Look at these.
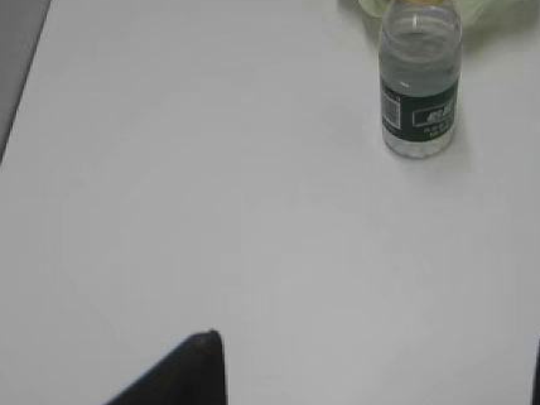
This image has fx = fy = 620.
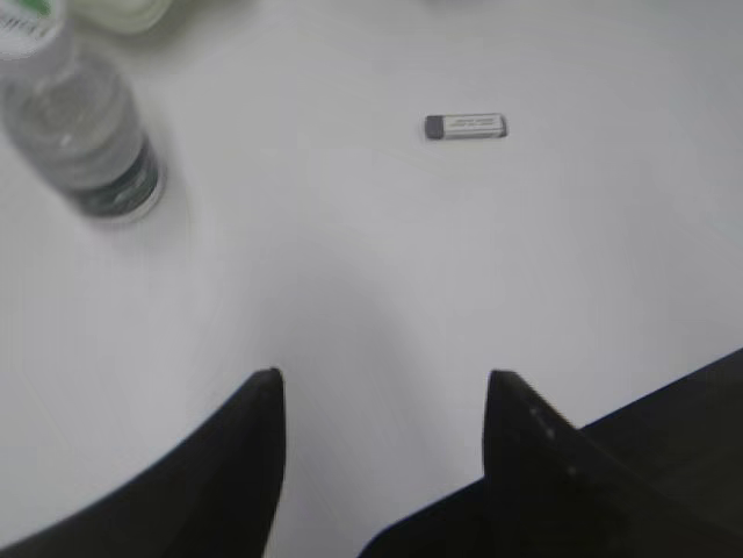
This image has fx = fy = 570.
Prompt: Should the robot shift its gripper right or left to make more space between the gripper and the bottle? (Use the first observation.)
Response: left

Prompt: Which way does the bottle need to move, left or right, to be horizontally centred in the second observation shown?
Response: right

